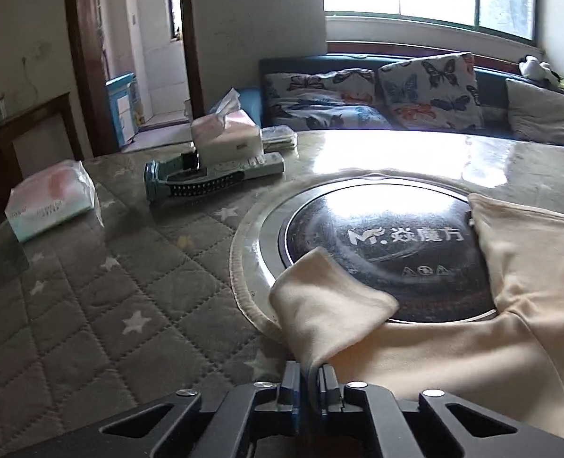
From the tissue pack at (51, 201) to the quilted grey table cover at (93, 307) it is nine inches.
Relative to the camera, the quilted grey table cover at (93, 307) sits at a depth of ten inches.
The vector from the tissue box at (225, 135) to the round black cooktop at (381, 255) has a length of eleven inches.
